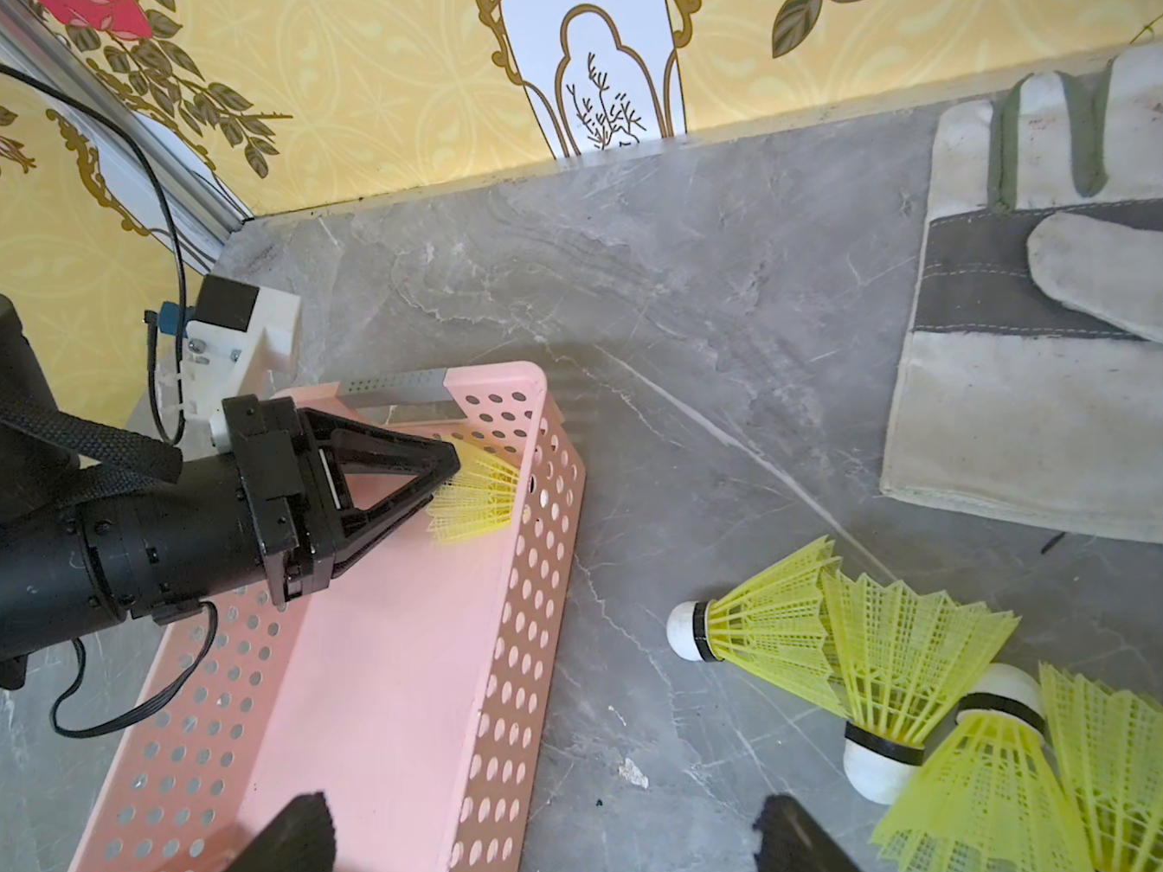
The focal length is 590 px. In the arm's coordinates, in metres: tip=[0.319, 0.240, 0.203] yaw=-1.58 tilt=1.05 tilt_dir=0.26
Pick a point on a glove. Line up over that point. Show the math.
Glove: at (1108, 250)
Spot straight below the gripper: (726, 849)
Gap right in the image ≈ 0.215 m
Gap up in the image ≈ 0.232 m
Image right, in the arm's axes = (cos(yaw), sin(yaw)) = (cos(-1.58), sin(-1.58)) = (-0.009, -1.000)
Image up, in the arm's axes = (-sin(yaw), cos(yaw)) = (1.000, -0.009)
Move = gap right × image right + gap up × image up = 0.215 × (-0.009, -1.000) + 0.232 × (1.000, -0.009) = (0.230, -0.217) m
New position = tip + move = (0.319, 0.240) + (0.230, -0.217) = (0.549, 0.023) m
Distance to move = √(0.230² + (-0.217)²) = 0.316 m
Lined up before the move (within 0.02 m)? 0.316 ≥ 0.02, so no
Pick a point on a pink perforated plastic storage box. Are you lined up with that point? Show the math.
Pink perforated plastic storage box: at (369, 694)
Spot straight below the gripper: (726, 849)
Gap right in the image ≈ -0.196 m
Gap up in the image ≈ 0.075 m
Image right, in the arm's axes = (cos(yaw), sin(yaw)) = (cos(-1.58), sin(-1.58)) = (-0.009, -1.000)
Image up, in the arm's axes = (-sin(yaw), cos(yaw)) = (1.000, -0.009)
Move = gap right × image right + gap up × image up = -0.196 × (-0.009, -1.000) + 0.075 × (1.000, -0.009) = (0.077, 0.195) m
New position = tip + move = (0.319, 0.240) + (0.077, 0.195) = (0.396, 0.435) m
Distance to move = √(0.077² + 0.195²) = 0.210 m
Lined up (within 0.02 m)? 0.210 ≥ 0.02, so no
